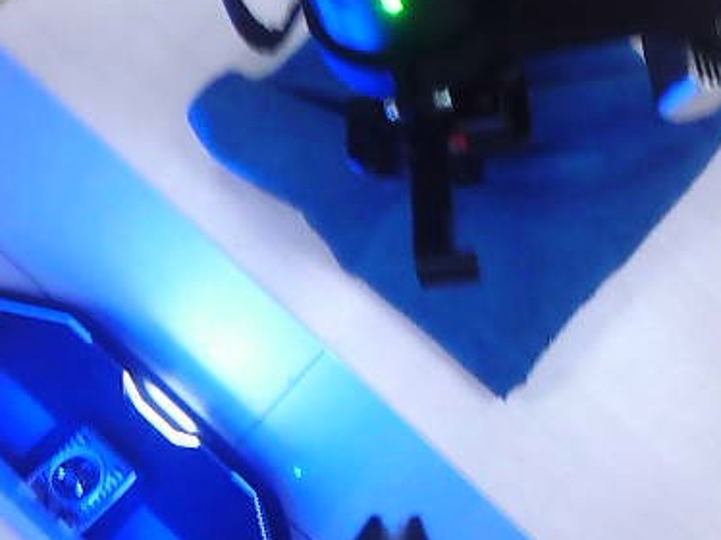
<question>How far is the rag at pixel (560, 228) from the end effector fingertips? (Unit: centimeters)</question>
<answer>25.7 cm</answer>
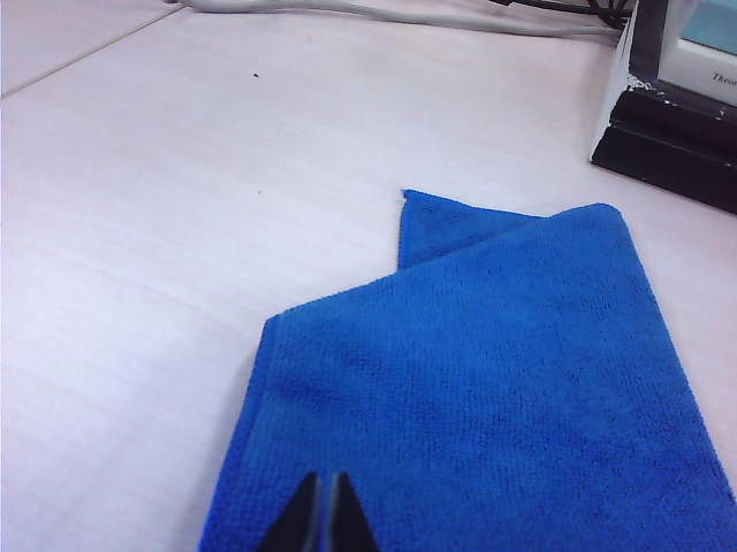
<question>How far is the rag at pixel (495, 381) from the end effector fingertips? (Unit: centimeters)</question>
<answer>11.0 cm</answer>
